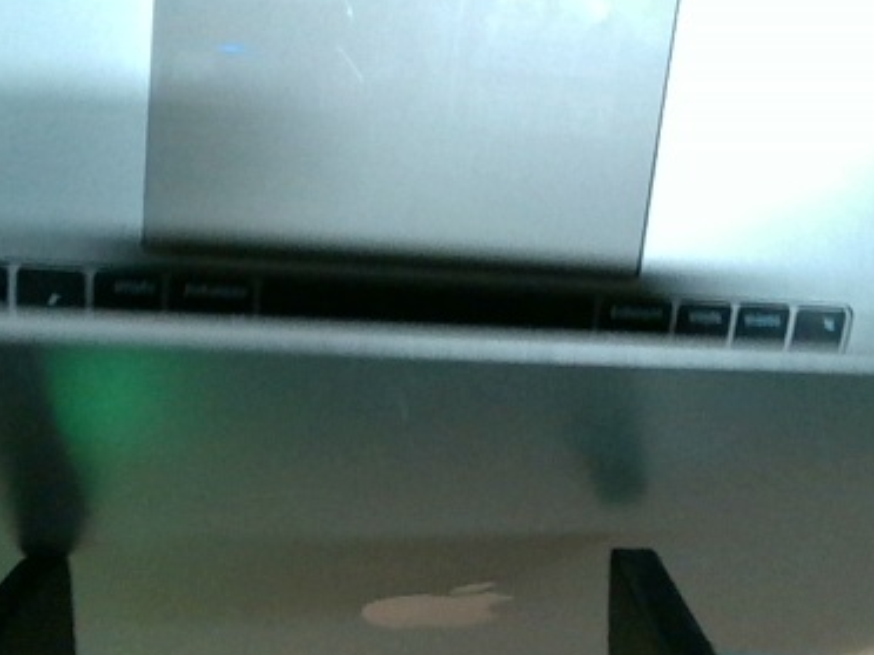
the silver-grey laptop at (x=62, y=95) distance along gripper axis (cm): 6
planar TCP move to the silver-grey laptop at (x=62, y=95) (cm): left by 7 and up by 9
